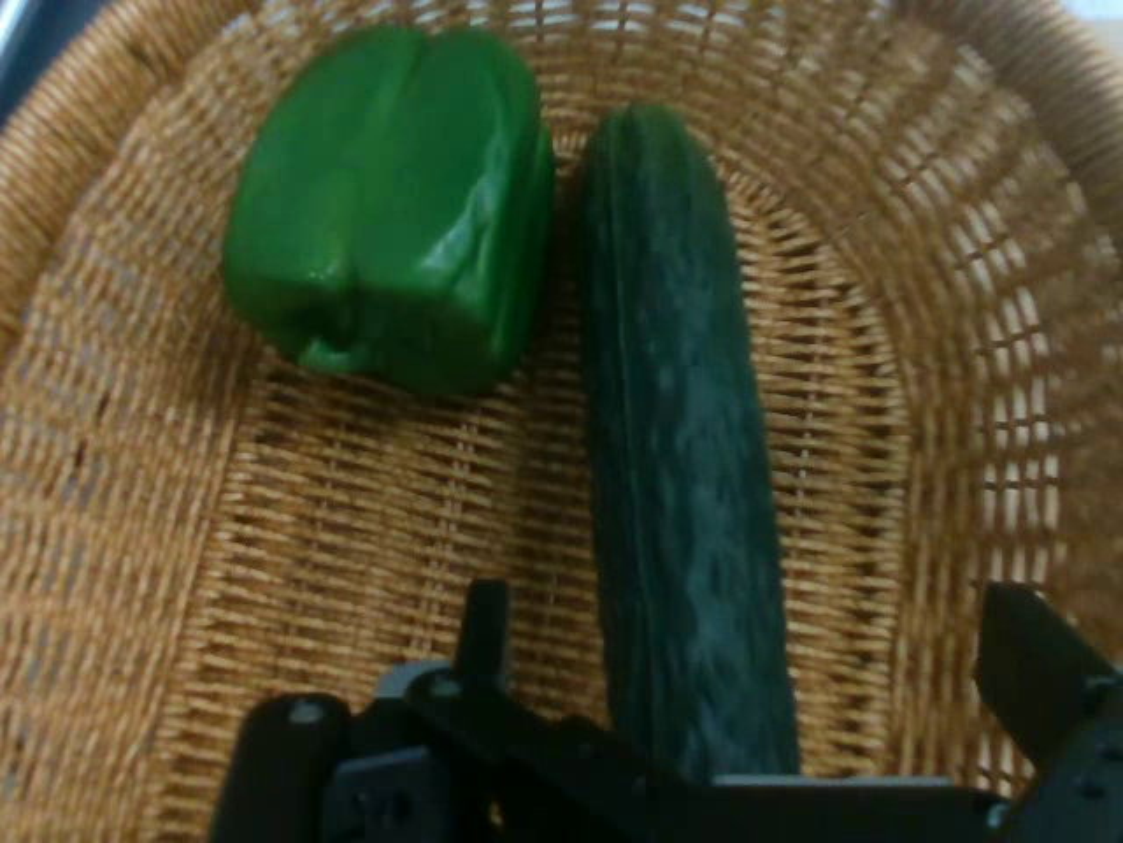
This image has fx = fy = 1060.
How wide should I open the fingers to get around the glossy green bell pepper near (393, 201)? Tell me briefly. About 7 cm.
What's the distance to the long dark green cucumber near (678, 441) from the camera position? Tell me briefly. Approximately 21 cm.
What's the camera's distance to the glossy green bell pepper near (393, 201)? Tell me briefly. It's 23 cm away.
